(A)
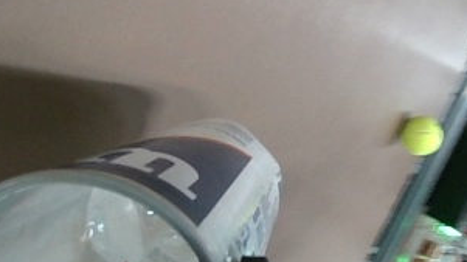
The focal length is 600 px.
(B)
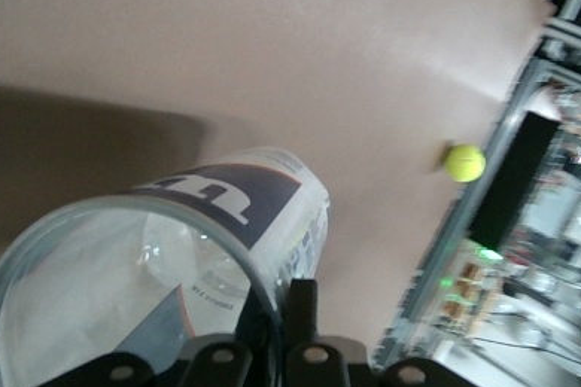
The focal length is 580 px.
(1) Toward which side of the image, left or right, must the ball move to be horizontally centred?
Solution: left
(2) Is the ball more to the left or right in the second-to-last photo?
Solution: right
